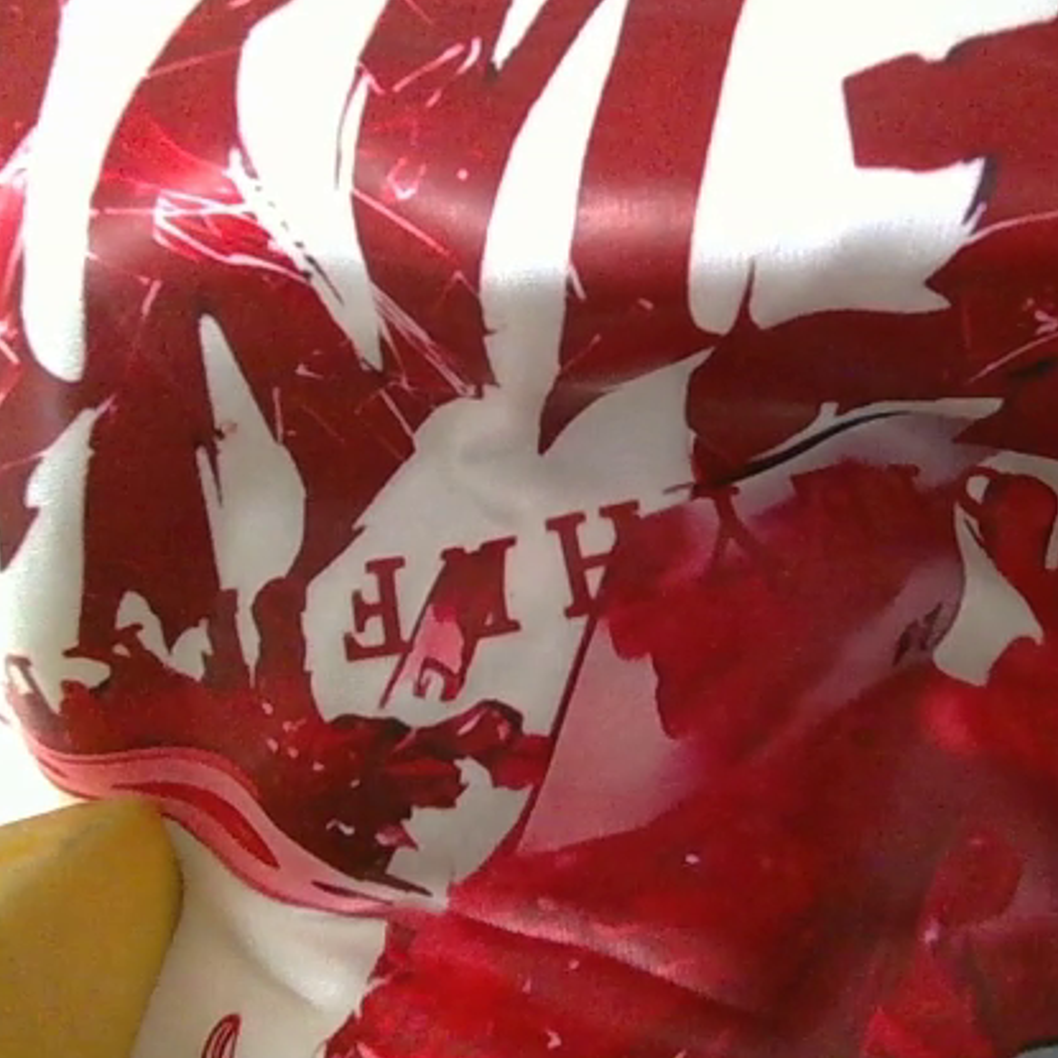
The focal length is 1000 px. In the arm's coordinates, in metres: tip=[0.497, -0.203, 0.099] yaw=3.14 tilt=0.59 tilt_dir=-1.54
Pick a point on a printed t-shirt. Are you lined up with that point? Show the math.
Printed t-shirt: at (676, 692)
Spot straight below the gripper: (670, 842)
Error right in the image ≈ 0.001 m
Error up in the image ≈ 0.014 m
Image right, in the arm's axes = (cos(yaw), sin(yaw)) = (cos(3.14), sin(3.14)) = (-1.000, 0.002)
Image up, in the arm's axes = (-sin(yaw), cos(yaw)) = (-0.002, -1.000)
Move = error right * image right + error up * image up = 0.001 * (-1.000, 0.002) + 0.014 * (-0.002, -1.000) = (-0.001, -0.014) m
Goal = tip + move = (0.497, -0.203) + (-0.001, -0.014) = (0.496, -0.217) m
Distance to move = sqrt((-0.001)^2 + (-0.014)^2) = 0.014 m
Lined up (within 0.02 m)? 0.014 < 0.02, so yes
